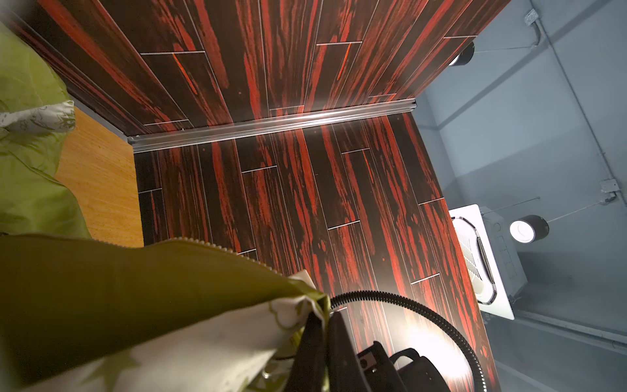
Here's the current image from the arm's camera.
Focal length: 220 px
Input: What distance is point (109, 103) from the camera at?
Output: 488 millimeters.
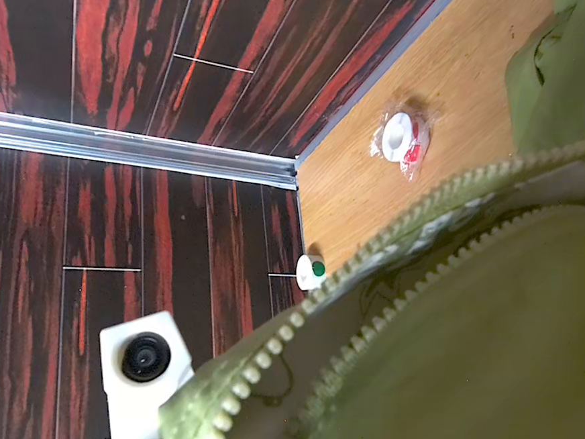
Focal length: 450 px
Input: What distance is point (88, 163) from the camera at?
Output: 761 millimeters.
